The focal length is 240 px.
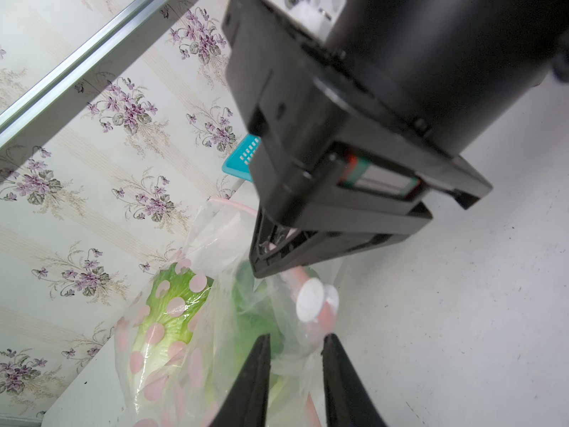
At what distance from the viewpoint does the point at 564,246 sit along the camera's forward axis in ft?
0.67

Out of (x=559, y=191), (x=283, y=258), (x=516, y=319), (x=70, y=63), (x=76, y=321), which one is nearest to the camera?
(x=283, y=258)

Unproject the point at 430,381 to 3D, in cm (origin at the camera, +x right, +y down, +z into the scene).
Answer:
(13.2, 14.2, 21.0)

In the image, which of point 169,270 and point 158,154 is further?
point 158,154

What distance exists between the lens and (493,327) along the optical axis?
20.4 centimetres

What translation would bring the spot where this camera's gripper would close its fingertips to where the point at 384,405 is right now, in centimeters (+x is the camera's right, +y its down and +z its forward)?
(8.8, 11.9, 12.5)

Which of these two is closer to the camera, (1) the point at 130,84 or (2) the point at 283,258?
(2) the point at 283,258

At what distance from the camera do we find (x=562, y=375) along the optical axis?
0.549 feet

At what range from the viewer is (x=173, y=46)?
0.55 meters

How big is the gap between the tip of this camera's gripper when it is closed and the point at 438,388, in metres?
0.19

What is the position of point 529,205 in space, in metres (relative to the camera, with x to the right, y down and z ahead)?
(0.257, -0.008, 0.237)

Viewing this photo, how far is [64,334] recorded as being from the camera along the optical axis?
1.852ft

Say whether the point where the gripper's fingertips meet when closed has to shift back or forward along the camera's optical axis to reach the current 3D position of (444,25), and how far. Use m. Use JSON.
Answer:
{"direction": "back", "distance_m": 0.048}

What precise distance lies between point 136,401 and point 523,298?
1.496ft

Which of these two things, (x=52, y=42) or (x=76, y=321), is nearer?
(x=52, y=42)

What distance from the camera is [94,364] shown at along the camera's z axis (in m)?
0.57

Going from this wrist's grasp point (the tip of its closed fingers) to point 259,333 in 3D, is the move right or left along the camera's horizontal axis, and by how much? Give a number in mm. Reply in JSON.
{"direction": "left", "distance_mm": 22}

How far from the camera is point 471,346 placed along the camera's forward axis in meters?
0.21

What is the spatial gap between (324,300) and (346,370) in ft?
0.07

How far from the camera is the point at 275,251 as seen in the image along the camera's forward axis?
0.11 meters

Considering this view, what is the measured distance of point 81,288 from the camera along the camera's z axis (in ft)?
1.84

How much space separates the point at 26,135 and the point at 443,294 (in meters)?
0.71

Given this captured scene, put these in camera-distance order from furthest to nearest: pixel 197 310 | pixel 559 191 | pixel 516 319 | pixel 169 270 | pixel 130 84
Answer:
pixel 130 84 → pixel 169 270 → pixel 197 310 → pixel 559 191 → pixel 516 319

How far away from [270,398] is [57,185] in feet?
1.82

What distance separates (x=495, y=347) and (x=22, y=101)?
718mm

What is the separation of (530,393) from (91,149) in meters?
0.72

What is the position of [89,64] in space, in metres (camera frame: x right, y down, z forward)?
(-0.356, -0.256, 0.455)
